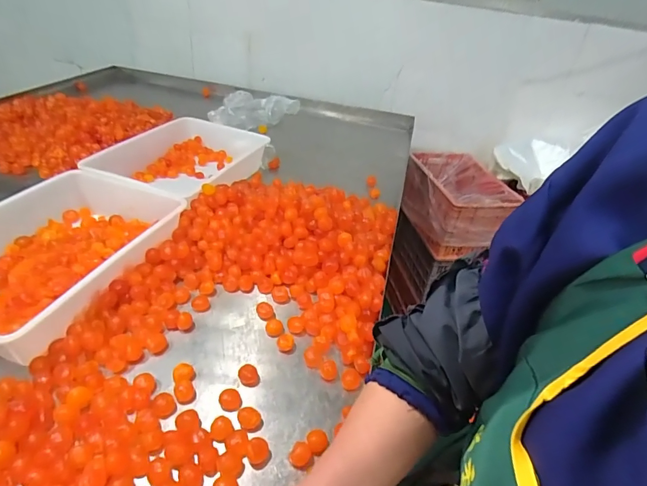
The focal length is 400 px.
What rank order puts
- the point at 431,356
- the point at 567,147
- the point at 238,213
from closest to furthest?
the point at 431,356
the point at 238,213
the point at 567,147

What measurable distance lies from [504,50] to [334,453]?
5.074 feet

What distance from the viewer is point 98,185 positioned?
868mm

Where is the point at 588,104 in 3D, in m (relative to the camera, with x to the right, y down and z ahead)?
(0.990, -0.517, 1.476)

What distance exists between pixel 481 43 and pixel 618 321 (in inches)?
59.36

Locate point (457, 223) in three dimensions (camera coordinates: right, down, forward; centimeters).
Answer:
(46.7, -6.8, 137.7)

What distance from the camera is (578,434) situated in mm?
190

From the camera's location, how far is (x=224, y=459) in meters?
0.503

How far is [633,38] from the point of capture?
4.459ft

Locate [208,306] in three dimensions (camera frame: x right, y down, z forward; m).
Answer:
(-0.211, 0.117, 0.723)

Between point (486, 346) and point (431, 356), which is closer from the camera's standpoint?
point (486, 346)

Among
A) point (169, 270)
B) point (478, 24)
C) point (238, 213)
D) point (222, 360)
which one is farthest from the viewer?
point (478, 24)

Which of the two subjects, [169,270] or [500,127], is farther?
[500,127]

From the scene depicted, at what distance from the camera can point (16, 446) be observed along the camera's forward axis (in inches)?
19.08

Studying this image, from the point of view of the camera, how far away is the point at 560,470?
18.9 centimetres

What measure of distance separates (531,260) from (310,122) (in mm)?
1393

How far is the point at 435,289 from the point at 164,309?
0.508 meters

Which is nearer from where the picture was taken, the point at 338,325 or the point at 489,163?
the point at 338,325

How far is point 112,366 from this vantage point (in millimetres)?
594

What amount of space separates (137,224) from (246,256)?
0.860 ft

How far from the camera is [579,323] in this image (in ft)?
0.733

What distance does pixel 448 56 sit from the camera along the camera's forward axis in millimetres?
1460

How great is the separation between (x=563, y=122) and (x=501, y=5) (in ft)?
1.615
